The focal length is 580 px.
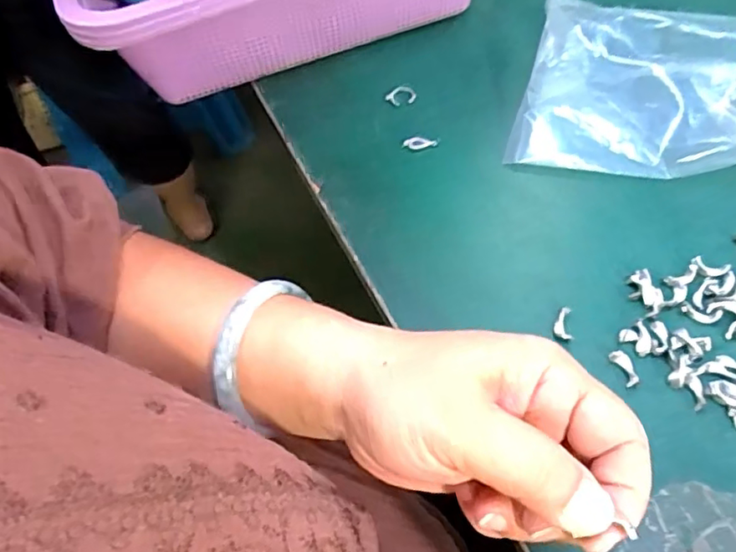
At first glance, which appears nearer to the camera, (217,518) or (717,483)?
(217,518)

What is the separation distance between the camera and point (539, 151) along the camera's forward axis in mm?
361

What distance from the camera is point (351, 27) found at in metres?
0.420

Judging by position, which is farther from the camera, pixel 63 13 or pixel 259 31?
pixel 259 31

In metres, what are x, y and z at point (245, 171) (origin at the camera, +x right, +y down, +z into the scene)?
(-0.277, -0.239, 1.342)

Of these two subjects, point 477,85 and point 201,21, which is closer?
point 201,21

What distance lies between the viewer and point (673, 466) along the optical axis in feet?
0.829

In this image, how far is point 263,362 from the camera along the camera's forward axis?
23.0 cm

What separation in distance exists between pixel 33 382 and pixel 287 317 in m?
0.095

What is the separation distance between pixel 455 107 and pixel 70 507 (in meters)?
0.338

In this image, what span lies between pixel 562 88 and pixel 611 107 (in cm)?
3.4

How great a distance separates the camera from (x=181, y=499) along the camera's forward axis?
6.38 inches

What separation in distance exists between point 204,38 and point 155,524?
0.307m

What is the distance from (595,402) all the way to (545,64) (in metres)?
0.273

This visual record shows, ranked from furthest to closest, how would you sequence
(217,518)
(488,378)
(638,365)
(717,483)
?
1. (638,365)
2. (717,483)
3. (488,378)
4. (217,518)

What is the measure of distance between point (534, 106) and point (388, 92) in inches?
4.11

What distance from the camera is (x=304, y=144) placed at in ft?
1.296

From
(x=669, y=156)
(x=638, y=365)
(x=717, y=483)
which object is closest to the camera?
(x=717, y=483)

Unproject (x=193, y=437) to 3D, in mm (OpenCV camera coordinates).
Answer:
(-53, 49, 180)

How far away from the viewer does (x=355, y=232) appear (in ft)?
1.146

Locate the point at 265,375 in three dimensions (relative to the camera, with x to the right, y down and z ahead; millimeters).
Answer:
(-40, 39, 231)

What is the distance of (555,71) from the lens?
1.239 ft

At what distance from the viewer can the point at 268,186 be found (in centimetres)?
137.0
